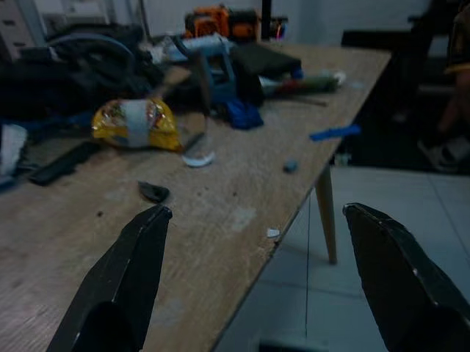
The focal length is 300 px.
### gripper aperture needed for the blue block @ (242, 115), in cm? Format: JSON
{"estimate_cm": 4.8}

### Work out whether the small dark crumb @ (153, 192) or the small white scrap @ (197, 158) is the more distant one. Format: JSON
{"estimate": "small white scrap"}

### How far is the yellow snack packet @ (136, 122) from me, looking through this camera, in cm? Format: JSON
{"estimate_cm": 36.3}

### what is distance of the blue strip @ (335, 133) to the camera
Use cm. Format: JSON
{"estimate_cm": 40.0}

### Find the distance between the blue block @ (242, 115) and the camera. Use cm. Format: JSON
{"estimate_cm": 42.6}

